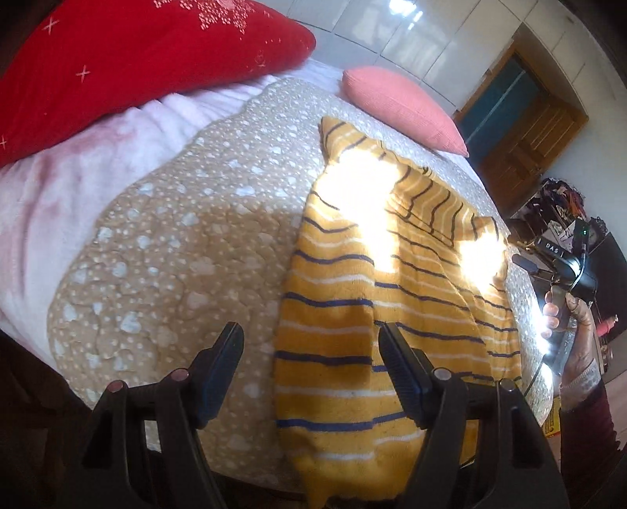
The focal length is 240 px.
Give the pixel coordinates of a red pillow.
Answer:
(118, 67)

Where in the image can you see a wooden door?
(521, 133)

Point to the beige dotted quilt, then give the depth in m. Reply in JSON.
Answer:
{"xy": [176, 235], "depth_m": 0.159}

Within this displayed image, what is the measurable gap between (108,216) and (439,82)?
94.29 inches

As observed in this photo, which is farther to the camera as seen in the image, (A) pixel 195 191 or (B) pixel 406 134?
(B) pixel 406 134

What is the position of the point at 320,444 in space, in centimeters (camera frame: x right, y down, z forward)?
(0.5, 10.3, 10.7)

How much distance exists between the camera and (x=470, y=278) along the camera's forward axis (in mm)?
295

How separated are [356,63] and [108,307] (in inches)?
87.41

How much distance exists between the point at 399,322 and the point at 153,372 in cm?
19.1

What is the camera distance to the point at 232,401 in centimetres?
11.8

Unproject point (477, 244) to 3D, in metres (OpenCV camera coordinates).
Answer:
(0.290, -0.031, 0.348)

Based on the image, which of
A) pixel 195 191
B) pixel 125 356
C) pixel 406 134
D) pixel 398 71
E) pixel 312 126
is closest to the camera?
pixel 125 356

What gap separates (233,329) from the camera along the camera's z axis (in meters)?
0.10

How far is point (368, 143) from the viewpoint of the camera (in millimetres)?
359

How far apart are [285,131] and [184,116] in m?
0.15

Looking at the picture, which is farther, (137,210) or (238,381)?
(137,210)

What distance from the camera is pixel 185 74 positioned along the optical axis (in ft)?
0.78

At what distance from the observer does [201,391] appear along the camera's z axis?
0.06 metres

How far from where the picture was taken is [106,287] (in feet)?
0.37

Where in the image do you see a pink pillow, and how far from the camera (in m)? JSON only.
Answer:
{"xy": [404, 106], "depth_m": 0.501}

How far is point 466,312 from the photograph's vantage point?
0.755ft
